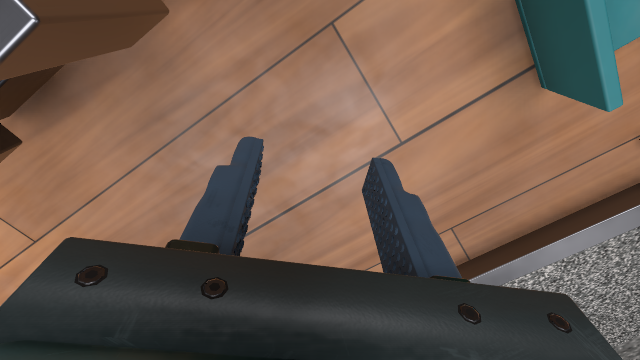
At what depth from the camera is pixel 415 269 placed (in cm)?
9.1

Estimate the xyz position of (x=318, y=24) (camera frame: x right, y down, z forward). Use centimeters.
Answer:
(-0.1, -11.8, 23.8)

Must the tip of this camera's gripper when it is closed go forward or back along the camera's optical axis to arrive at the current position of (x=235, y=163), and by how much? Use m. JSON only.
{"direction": "back", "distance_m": 0.032}

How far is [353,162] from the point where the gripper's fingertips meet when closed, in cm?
14.8

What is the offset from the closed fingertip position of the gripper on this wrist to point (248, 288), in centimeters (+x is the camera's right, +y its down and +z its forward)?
(-1.1, 2.7, -9.4)

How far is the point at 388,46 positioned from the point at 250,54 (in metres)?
0.11

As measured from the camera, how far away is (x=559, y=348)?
0.200 ft

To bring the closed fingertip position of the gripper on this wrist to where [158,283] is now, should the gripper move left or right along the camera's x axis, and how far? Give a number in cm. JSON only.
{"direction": "left", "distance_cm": 2.6}

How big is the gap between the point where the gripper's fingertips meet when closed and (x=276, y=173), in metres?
0.15

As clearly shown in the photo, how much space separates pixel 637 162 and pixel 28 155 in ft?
1.88

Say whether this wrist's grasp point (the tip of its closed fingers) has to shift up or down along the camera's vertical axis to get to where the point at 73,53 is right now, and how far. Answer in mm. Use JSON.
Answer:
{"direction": "up", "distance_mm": 46}

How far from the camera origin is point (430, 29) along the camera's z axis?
0.24 metres

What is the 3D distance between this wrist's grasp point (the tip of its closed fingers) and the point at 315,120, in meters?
0.13

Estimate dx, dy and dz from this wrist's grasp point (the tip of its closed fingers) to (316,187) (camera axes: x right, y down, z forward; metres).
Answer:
(-0.001, 0.014, 0.156)

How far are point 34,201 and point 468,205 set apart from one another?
43.2cm

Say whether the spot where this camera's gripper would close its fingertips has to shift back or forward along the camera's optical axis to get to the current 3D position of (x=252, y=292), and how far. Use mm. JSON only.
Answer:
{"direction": "back", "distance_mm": 95}

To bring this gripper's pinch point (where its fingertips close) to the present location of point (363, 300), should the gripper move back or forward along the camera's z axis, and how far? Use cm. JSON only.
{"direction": "back", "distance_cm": 9.1}

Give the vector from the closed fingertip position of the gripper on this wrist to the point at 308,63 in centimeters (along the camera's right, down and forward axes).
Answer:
(-0.7, -8.6, 9.9)

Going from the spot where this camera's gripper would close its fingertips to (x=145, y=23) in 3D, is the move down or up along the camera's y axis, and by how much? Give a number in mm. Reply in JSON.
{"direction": "up", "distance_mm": 75}

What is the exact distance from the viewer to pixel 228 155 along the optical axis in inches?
11.36
